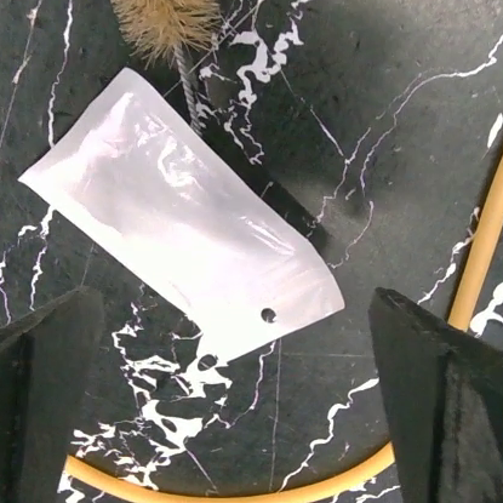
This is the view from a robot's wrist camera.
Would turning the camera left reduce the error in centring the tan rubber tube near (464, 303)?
No.
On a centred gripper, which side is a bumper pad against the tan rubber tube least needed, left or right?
Left.
